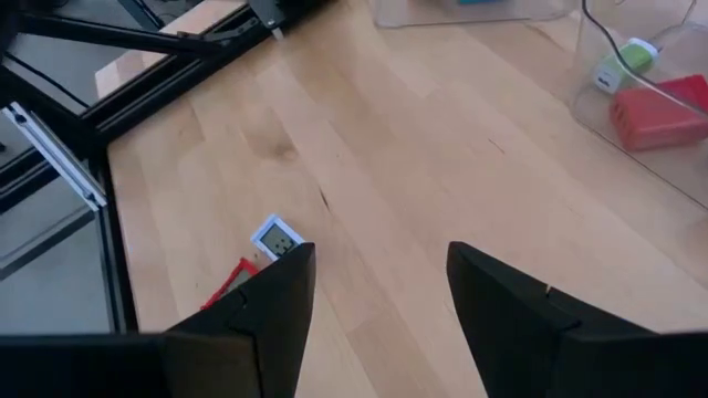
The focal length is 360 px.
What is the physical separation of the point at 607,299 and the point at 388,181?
0.643ft

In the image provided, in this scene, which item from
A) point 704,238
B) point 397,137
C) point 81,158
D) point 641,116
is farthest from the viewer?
point 81,158

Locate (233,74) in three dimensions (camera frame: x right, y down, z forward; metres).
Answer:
(-0.164, -0.169, 0.495)

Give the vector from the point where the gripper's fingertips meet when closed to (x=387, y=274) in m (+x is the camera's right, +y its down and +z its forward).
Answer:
(0.020, 0.049, 0.200)

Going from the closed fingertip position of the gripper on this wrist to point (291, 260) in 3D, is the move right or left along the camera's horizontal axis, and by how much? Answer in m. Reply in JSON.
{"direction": "left", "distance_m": 0.026}

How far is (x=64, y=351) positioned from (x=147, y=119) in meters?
0.557

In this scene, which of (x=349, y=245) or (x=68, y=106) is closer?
(x=349, y=245)

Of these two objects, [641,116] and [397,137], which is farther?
[397,137]

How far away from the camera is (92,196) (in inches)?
17.87

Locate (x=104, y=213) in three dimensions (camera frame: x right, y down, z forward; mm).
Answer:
(-310, 22, 446)

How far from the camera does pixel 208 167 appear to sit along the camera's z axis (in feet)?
1.412

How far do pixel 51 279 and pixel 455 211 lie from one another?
1.543 ft

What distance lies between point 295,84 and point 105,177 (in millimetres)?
288

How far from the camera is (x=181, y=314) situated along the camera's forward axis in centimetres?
35.2

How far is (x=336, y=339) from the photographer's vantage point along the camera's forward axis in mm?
298

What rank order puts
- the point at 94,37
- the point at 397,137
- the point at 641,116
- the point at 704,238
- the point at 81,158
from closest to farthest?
1. the point at 704,238
2. the point at 641,116
3. the point at 397,137
4. the point at 94,37
5. the point at 81,158

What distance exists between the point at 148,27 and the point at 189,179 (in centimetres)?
152.0

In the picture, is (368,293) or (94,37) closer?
(368,293)

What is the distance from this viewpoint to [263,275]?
81 millimetres

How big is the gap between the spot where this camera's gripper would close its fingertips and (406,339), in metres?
0.199

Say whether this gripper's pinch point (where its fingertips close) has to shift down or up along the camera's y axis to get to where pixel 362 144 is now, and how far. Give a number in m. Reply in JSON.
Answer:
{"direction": "up", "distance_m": 0.074}

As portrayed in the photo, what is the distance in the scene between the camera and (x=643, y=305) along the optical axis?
0.247m

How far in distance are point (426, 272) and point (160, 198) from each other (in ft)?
1.072

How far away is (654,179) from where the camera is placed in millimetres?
280

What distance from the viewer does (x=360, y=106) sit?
0.403m

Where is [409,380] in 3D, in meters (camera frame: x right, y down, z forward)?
(0.043, 0.138, 0.269)

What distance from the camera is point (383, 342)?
0.286 m
